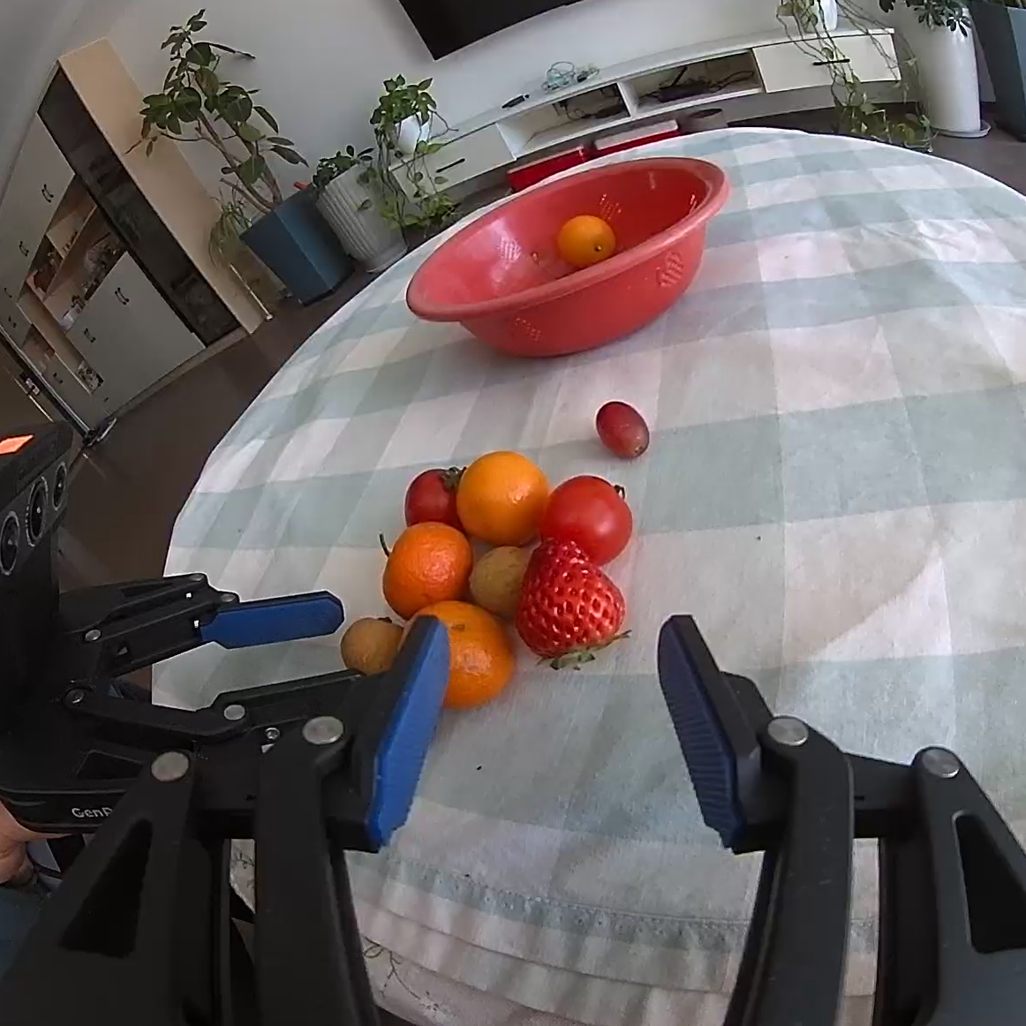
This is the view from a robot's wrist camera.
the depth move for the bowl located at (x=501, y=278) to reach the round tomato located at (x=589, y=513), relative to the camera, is closer
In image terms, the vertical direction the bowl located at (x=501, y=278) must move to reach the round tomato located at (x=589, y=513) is down.
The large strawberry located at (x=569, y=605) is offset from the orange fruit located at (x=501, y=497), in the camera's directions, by 2.4cm right, 3.1cm down and 4.8cm back.
